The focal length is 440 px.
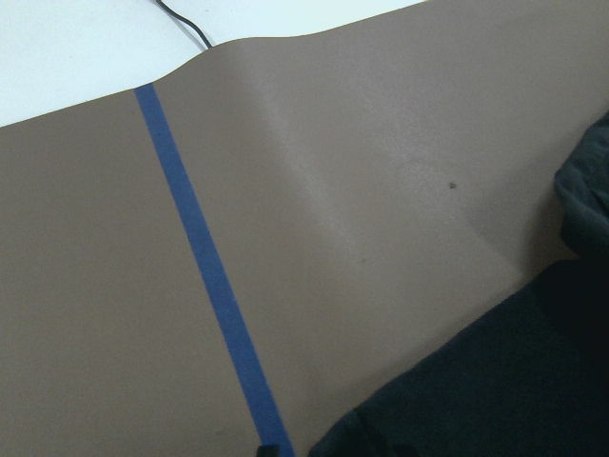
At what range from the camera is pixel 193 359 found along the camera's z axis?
0.18m

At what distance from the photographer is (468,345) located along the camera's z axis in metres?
0.18

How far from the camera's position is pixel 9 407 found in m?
0.17

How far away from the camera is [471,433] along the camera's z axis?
0.17 m

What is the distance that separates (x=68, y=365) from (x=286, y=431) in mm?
91

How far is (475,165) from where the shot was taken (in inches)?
8.68

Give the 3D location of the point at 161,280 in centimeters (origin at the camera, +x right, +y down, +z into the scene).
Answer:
(-6.2, 2.1, 19.1)

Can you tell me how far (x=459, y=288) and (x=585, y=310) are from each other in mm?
52

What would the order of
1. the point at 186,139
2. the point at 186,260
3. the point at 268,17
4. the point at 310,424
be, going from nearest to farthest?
the point at 310,424 < the point at 186,260 < the point at 186,139 < the point at 268,17

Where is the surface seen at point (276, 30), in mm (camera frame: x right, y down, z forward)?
(-26, -180, 399)

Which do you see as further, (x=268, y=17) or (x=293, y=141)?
(x=268, y=17)

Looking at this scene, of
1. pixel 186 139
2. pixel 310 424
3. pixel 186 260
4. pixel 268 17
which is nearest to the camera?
pixel 310 424

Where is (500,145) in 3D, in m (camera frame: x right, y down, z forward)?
(0.100, -0.044, 0.226)

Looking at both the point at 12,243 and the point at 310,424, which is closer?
the point at 310,424

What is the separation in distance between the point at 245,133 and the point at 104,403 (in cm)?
13.5

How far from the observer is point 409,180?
0.21m

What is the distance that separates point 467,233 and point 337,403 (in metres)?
0.10

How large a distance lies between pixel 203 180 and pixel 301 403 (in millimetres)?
110

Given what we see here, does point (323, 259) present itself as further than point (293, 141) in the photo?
No

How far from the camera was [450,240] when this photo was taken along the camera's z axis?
0.666 feet

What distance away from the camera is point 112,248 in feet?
0.65

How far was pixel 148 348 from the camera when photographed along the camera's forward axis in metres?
0.18

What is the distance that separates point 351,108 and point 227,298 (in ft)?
0.39
